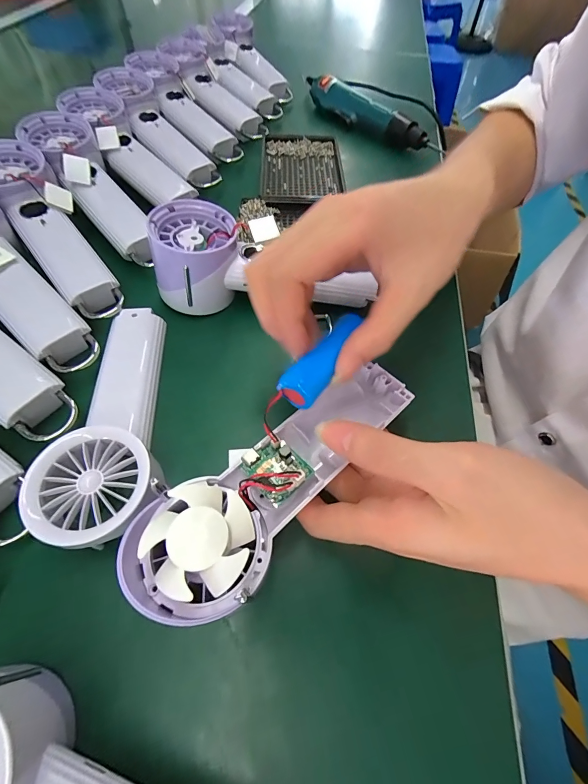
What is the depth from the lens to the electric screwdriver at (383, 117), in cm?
47.6
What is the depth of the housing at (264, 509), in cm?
18.4
